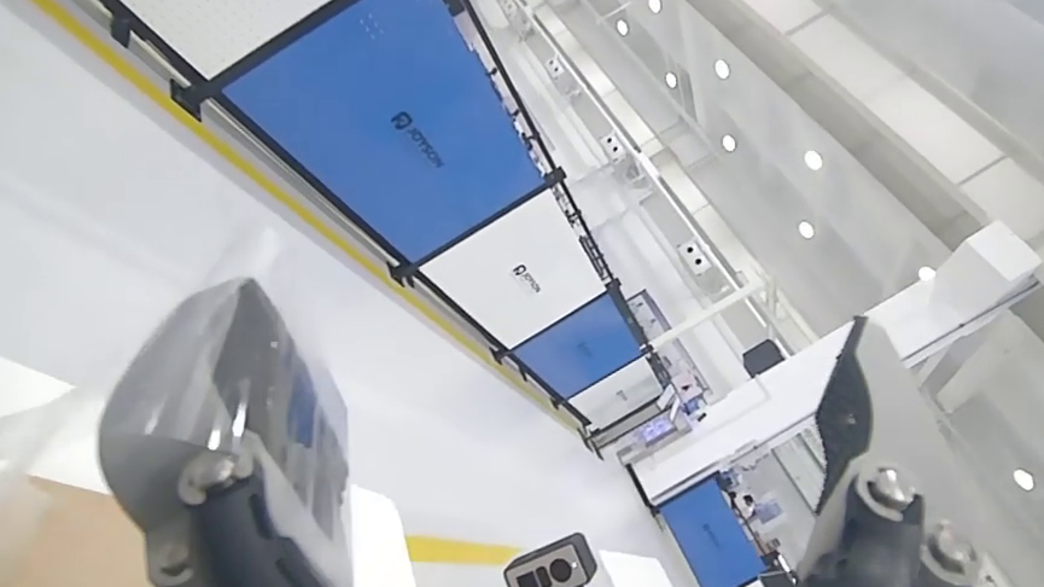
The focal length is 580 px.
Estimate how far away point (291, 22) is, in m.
2.08
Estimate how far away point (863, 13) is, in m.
8.27
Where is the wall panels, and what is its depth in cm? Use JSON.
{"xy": [384, 125], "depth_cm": 257.2}
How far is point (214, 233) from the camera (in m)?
1.90
